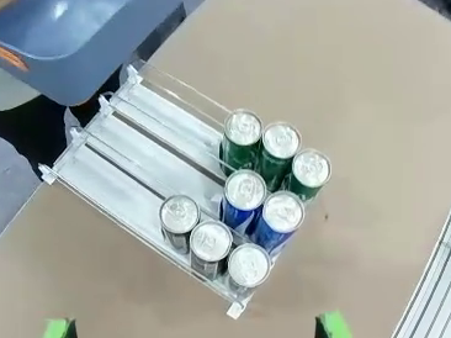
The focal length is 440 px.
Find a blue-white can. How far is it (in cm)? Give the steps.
Position in the image: (243, 189)
Edges: (223, 195), (262, 207)
Size in the image = sqrt((262 - 223)**2 + (207 - 195)**2) = 41 px
True size ~ 5.0 cm
Depth = focal length * true size / size in the image = 440 * 5.0 / 41 = 53.7 cm
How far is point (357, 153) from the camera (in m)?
0.719
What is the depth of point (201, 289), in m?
0.641
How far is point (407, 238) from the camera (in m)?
0.667
